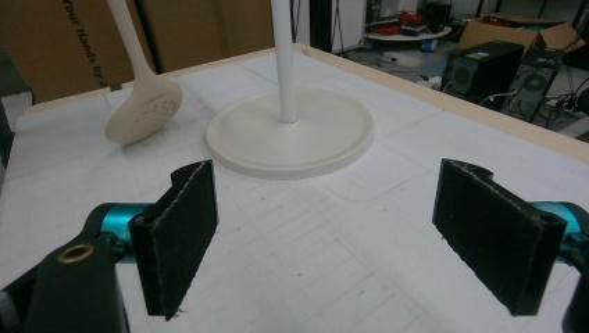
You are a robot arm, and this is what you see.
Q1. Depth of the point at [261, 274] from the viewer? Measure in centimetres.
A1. 22.0 cm

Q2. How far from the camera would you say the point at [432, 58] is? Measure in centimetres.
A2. 251.3 cm

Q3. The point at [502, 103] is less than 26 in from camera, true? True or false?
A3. false

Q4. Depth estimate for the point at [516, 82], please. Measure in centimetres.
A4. 143.2 cm

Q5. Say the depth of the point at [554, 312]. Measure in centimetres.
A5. 18.6 cm

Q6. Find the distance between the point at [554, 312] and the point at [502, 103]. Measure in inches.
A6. 65.8 in

